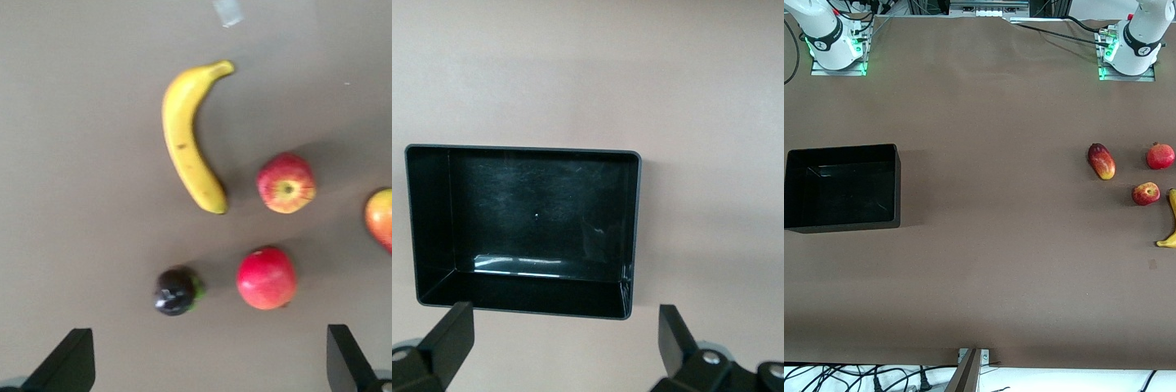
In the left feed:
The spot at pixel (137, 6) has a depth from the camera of 45.1 cm.
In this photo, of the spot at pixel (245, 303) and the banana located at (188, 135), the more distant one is the spot at pixel (245, 303).
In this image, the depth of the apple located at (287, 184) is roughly 44.5 cm.
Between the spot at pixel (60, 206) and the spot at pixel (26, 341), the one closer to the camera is the spot at pixel (60, 206).
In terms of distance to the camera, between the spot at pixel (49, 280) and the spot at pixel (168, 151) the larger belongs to the spot at pixel (49, 280).
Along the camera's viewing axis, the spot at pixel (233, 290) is 58.9 cm out.
